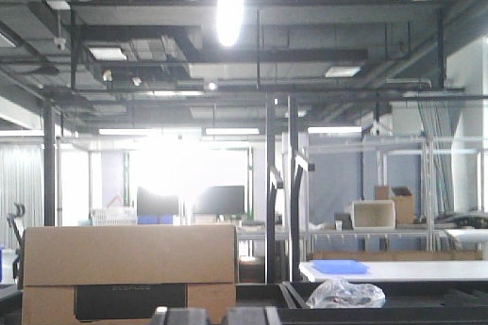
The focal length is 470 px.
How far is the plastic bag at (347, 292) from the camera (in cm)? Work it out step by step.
Physical span ~ 25.3 cm
Endpoints: (312, 293), (382, 292)
Apparent span = sqrt((382 - 312)**2 + (293 - 292)**2) = 70 px
Depth = focal length * physical span / apparent span = 470 * 25.3 / 70 = 169.9 cm
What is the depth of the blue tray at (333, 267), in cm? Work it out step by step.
Physical span ~ 27.0 cm
Endpoints: (313, 267), (367, 267)
Apparent span = 367 - 313 = 54 px
Depth = focal length * physical span / apparent span = 470 * 27.0 / 54 = 235.0 cm
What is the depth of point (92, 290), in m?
1.053
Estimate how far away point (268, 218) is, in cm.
210.0
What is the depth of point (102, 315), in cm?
105.0
